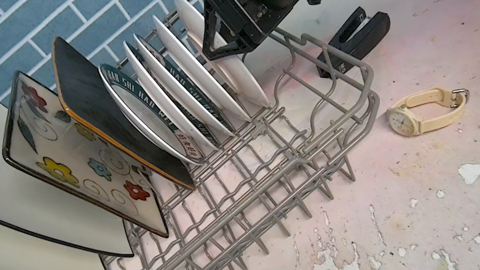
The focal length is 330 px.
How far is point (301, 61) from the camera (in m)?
0.49
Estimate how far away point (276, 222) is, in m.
0.36
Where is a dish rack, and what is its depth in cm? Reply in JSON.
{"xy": [312, 120], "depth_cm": 42.0}
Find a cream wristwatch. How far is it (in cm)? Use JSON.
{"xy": [408, 124], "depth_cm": 34.6}
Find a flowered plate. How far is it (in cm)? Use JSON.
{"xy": [52, 147], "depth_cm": 37.5}
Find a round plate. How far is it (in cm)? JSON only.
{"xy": [232, 68], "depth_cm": 38.6}
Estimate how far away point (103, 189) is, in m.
0.40
